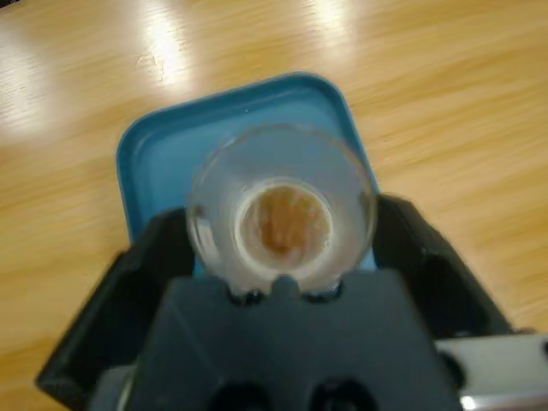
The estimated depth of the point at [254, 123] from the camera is 19.6 centimetres.
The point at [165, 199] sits 19.2 centimetres from the camera.
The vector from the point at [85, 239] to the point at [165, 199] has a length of 6.8 centimetres.
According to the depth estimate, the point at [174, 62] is 21.0 centimetres from the camera.
